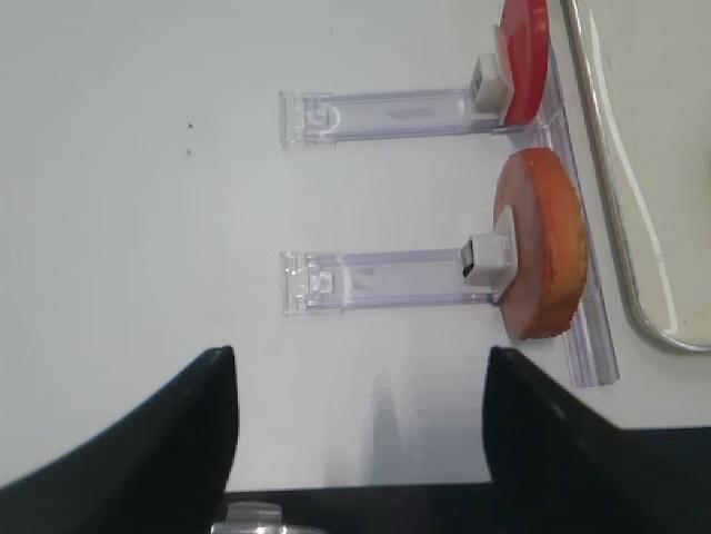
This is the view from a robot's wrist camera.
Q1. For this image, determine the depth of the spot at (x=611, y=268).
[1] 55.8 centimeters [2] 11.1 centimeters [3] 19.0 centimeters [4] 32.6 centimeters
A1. [4]

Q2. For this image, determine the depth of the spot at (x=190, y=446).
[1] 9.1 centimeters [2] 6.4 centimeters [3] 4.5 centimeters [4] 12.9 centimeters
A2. [1]

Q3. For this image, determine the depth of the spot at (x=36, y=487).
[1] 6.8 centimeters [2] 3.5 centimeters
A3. [1]

